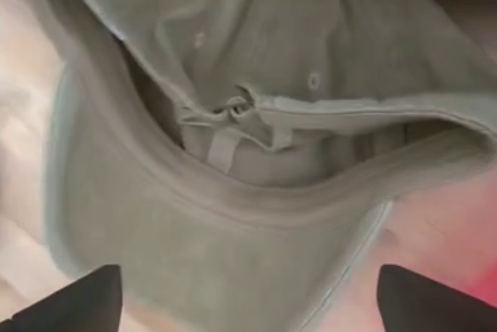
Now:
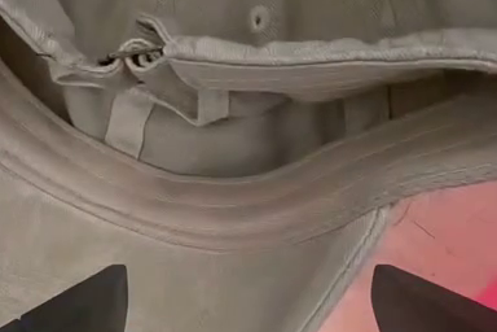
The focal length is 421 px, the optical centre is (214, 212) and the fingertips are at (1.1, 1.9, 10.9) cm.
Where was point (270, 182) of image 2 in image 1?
[319, 188]
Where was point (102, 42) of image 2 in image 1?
[211, 96]
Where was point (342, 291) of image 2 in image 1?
[360, 258]
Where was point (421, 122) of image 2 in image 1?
[419, 148]
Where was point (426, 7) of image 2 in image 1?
[422, 76]
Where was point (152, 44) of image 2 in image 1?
[245, 100]
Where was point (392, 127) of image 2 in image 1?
[402, 151]
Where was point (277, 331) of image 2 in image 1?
[317, 291]
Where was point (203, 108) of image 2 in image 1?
[276, 140]
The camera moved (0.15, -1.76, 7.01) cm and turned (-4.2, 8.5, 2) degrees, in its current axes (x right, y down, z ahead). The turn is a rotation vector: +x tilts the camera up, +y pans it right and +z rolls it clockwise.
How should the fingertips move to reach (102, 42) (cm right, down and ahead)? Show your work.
Match in image 1: (211, 96)
Lens distortion: small
With the camera's turn undone = (211, 96) rotated by (4.2, -8.5, -2) degrees = (142, 62)
Shift in x = 142 - 102 = 40 px
Pixels from centre = 142 - 214 = -72 px
Depth = (focal length × move right - pixels from centre × move ahead) / shift = (421 × 0.15 - (-72) × 7.01) / 40 = (63.15 - (-504.72)) / 40 = 567.87 / 40 = 14.2 cm
Right of the camera = (x - centre x) × depth / focal length = (102 - 214) × 14.2 / 421 = -3.8 cm
Down from the camera = (y - centre y) × depth / focal length = (42 - 212) × 14.2 / 421 = -5.7 cm
From the fingertips = (right, down, depth) - fingertips = (-3.8, -5.7, 14.2) - (1.1, 1.9, 10.9) = (-4.9, -7.6, 3.3) cm
Is that point where the fingertips would close? no
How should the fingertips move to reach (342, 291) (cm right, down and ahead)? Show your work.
Match in image 1: (360, 258)
Lens distortion: small
With the camera's turn undone = (360, 258) rotated by (4.2, -8.5, -2) degrees = (293, 222)
Shift in y = 222 - 291 = -69 px
Pixels from centre = 222 - 212 = 10 px
Depth = (focal length × move down - pixels from centre × move ahead) / shift = (421 × (-1.76) - 10 × 7.01) / (-69) = (-740.96 - 70.1) / (-69) = -811.06 / (-69) = 11.8 cm
Right of the camera = (x - centre x) × depth / focal length = (342 - 214) × 11.8 / 421 = 3.6 cm
Down from the camera = (y - centre y) × depth / focal length = (291 - 212) × 11.8 / 421 = 2.2 cm
From the fingertips = (right, down, depth) - fingertips = (3.6, 2.2, 11.8) - (1.1, 1.9, 10.9) = (2.5, 0.3, 0.9) cm
Is that point where the fingertips would close? maybe
